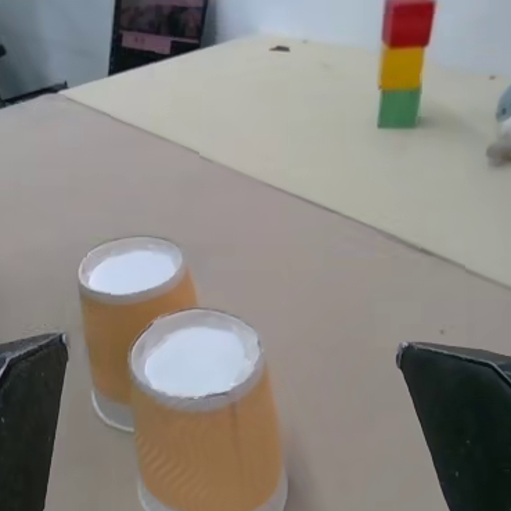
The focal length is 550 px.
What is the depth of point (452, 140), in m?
0.541
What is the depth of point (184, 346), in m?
0.220
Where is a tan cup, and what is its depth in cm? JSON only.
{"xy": [213, 486], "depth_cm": 22.7}
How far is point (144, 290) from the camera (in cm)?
26.0
